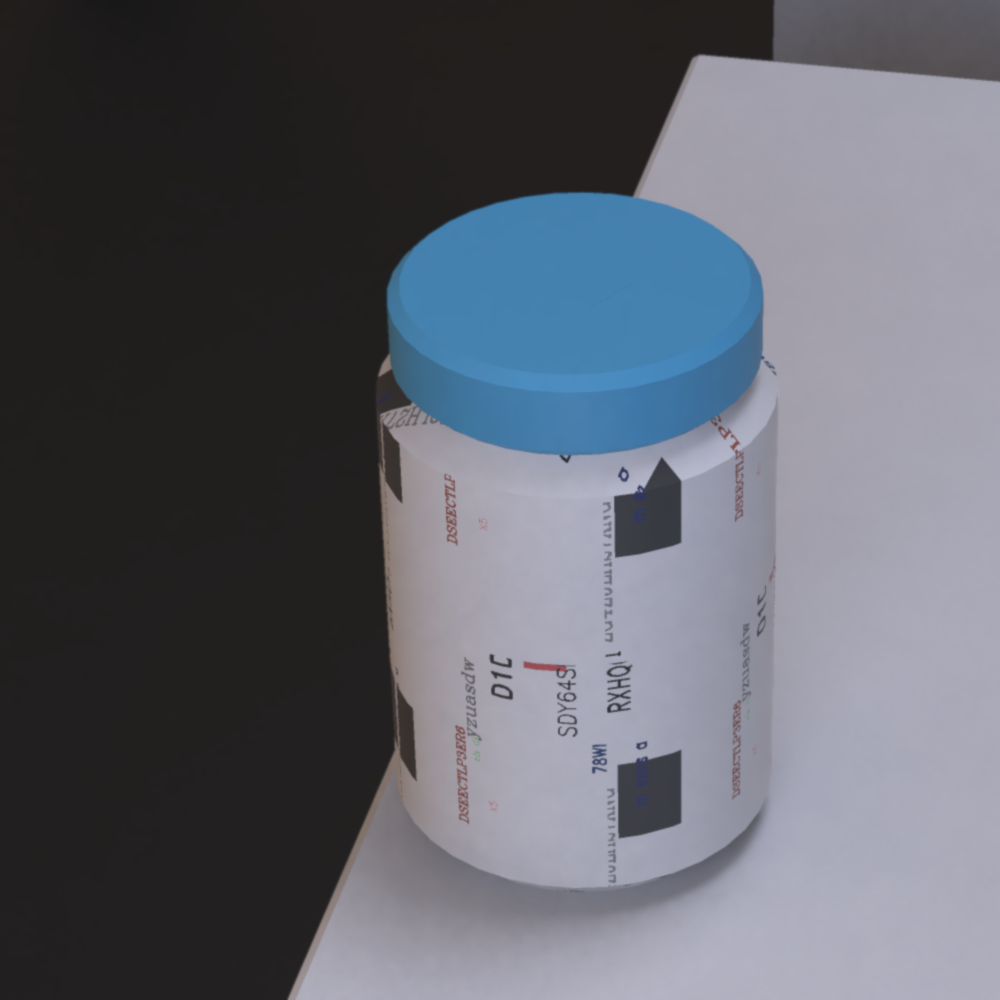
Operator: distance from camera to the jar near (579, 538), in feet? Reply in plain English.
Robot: The z-distance from the camera to the jar near (579, 538) is 1.9 feet.
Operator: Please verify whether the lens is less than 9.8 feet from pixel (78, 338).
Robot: Yes.
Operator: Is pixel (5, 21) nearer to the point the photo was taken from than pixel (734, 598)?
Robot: No.
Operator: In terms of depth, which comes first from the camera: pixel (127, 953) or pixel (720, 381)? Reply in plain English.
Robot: The nearer to the camera, of pixel (127, 953) and pixel (720, 381), is pixel (720, 381).
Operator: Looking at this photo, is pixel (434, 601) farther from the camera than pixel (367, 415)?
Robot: No.
